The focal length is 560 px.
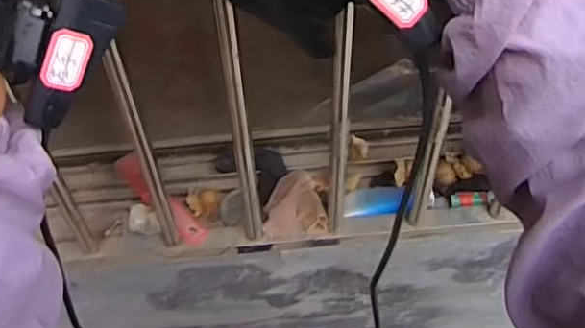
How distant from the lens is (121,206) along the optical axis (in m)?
0.87

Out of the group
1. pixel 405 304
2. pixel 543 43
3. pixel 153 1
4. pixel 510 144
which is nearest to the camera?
pixel 543 43

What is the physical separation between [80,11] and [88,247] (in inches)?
22.52

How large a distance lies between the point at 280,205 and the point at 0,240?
0.55 m

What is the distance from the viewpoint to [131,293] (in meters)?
0.88

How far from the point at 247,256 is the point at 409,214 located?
237mm

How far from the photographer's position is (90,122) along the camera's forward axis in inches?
31.36

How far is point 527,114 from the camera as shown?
250 millimetres

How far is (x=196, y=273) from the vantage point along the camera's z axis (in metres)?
0.82

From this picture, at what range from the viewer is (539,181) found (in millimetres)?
270

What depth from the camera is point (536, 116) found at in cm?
24.8

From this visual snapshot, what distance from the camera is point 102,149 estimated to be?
838 millimetres

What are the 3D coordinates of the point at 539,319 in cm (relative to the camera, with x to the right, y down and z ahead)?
(12.8, 8.1, 29.2)

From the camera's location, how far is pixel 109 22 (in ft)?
0.87

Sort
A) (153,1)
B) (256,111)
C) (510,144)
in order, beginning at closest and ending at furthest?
(510,144), (153,1), (256,111)

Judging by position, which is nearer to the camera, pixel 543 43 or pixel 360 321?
pixel 543 43

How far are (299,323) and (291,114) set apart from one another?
36.2 cm

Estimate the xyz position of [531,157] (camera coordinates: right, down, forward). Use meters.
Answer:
(0.111, -0.003, 0.260)

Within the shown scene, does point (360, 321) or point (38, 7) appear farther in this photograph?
point (360, 321)

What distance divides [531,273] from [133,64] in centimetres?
61.3

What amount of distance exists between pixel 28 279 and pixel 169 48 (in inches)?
21.66

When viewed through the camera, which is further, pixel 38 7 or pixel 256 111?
pixel 256 111

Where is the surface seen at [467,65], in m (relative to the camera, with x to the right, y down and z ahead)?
(0.081, -0.046, 0.260)
